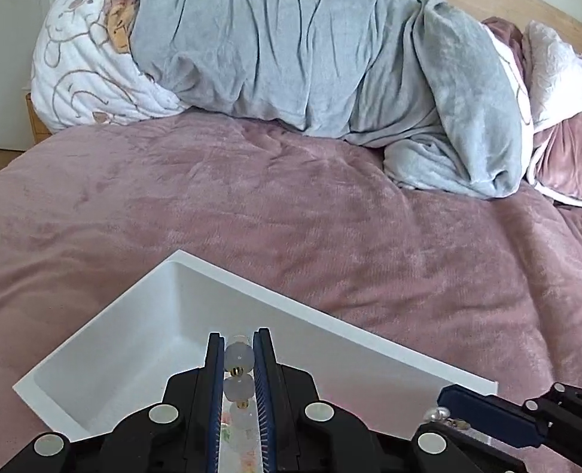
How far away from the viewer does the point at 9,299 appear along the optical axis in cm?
31.2

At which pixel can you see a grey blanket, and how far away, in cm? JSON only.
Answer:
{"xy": [318, 36], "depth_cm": 65.2}

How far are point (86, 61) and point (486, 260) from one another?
2.583 feet

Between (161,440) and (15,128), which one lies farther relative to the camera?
(15,128)

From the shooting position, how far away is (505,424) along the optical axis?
13.6 centimetres

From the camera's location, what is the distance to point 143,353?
11.94 inches

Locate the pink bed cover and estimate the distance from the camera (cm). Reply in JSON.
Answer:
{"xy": [168, 197], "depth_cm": 51.4}

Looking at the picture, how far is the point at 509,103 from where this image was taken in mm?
537

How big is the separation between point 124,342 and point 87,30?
64.4 cm

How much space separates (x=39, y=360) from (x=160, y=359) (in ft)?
0.395

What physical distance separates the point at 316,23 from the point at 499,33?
47.7 centimetres

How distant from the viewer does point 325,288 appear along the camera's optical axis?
42.6cm

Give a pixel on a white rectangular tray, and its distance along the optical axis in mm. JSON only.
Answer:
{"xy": [133, 347], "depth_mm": 288}

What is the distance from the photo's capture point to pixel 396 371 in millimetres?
248

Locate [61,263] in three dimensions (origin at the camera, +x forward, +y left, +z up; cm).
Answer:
(36.8, 26.6, -3.0)

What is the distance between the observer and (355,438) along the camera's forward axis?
0.070m

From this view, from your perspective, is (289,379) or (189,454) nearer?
(189,454)

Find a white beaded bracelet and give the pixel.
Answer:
(238, 386)

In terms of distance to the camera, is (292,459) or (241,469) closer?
(292,459)

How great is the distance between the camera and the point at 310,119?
0.747 meters

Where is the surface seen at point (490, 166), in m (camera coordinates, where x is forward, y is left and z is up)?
(0.588, -0.365, 0.126)
